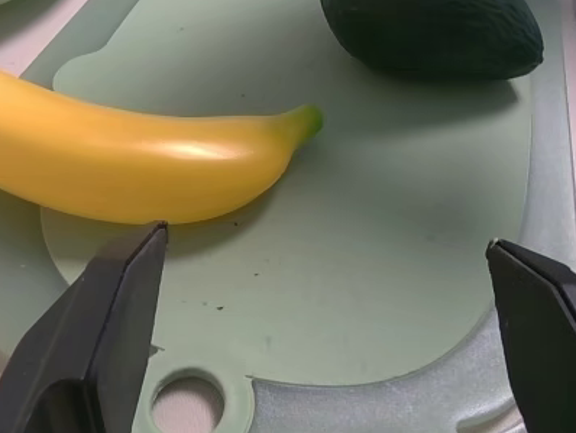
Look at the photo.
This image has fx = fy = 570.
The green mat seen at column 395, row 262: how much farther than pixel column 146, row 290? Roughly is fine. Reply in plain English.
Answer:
Depth difference is 3 in.
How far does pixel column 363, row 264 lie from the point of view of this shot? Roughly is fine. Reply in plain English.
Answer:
Roughly 7 in.
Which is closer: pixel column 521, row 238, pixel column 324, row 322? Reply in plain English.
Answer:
Pixel column 324, row 322 is closer.
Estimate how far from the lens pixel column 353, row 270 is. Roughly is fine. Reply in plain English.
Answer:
Its depth is about 7 in.
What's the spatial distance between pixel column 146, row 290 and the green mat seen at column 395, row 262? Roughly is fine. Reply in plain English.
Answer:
My estimate is 4 in.
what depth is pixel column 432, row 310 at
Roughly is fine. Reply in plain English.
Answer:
Around 7 in.
